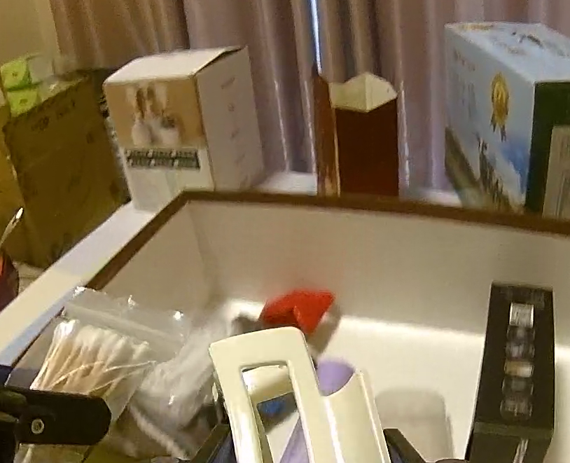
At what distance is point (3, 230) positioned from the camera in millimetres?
1147

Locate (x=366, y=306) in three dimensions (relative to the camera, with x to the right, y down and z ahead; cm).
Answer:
(6.7, 6.1, 42.6)

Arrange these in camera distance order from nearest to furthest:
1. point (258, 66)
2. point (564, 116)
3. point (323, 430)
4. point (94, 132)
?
1. point (323, 430)
2. point (564, 116)
3. point (94, 132)
4. point (258, 66)

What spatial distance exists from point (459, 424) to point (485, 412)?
0.302 ft

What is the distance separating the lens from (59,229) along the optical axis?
1238 mm

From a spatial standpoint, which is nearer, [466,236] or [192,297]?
[466,236]

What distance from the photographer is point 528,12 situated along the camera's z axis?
116.1cm

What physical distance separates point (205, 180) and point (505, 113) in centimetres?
34.3

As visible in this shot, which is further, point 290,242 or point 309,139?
point 309,139

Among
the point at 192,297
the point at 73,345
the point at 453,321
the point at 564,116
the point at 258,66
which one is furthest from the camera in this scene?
the point at 258,66

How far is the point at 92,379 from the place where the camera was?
18.3cm

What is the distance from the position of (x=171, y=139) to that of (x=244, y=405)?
49.5cm

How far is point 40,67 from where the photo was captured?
1308 millimetres

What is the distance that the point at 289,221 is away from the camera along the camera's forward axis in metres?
0.412

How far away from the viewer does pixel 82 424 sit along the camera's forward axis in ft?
0.501

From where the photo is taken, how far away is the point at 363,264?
406 mm

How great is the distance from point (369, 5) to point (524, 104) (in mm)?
1077

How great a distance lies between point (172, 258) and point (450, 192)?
367 mm

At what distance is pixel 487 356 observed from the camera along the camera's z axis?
0.914 ft

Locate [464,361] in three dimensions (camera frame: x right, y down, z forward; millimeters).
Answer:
(139, 97, 378)

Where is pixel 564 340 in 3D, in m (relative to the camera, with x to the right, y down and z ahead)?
(0.221, 0.080, 0.366)

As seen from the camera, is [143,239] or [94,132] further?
[94,132]

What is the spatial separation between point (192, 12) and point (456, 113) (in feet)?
3.840
